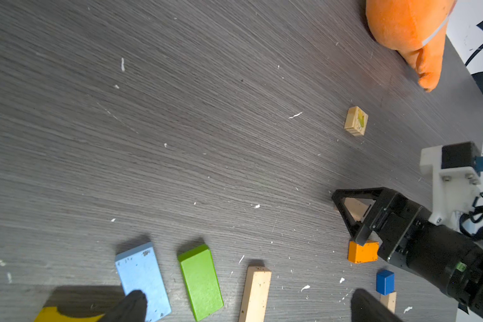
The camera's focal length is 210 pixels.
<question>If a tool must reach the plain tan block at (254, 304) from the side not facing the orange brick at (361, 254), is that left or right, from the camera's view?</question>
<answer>left</answer>
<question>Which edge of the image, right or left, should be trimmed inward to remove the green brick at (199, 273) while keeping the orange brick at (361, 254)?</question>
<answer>left</answer>
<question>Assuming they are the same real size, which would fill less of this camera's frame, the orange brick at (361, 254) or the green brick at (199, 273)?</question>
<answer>the orange brick</answer>
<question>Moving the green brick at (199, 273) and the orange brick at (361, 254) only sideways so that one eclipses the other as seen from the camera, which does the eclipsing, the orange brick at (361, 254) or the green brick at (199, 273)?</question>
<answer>the green brick</answer>
